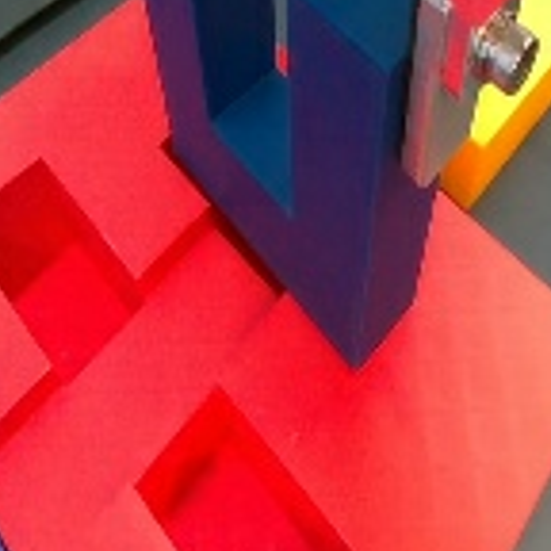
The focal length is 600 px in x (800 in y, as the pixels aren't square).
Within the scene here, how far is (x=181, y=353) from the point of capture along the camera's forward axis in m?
0.215

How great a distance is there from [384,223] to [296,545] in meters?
0.108

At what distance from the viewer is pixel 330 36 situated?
0.416 feet

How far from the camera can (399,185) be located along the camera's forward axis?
14.9 centimetres

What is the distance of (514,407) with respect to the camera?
0.189 meters

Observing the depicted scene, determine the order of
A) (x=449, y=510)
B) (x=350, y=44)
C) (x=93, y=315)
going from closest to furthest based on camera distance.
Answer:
(x=350, y=44) < (x=449, y=510) < (x=93, y=315)

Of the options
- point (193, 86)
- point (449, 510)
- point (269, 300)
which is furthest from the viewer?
point (269, 300)

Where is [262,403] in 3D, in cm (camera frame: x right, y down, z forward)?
(-0.4, 3.0, 19.6)

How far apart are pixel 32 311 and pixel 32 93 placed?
0.069m

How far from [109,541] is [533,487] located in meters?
0.126

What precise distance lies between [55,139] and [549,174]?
232 mm

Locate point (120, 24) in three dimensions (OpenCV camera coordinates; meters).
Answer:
(-0.069, -0.084, 0.270)

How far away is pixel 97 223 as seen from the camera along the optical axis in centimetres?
22.7

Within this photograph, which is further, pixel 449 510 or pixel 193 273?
pixel 193 273

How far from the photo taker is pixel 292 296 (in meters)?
0.209

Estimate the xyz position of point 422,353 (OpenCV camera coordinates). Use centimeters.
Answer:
(4.9, 2.0, 19.9)

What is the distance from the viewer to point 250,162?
0.643 feet

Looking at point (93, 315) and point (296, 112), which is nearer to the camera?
point (296, 112)

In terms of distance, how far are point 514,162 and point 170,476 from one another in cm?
20.2

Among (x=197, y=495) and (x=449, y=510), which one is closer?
(x=449, y=510)

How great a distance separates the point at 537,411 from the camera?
0.617ft

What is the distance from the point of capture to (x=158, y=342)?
0.218 m

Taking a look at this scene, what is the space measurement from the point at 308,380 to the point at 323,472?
23mm
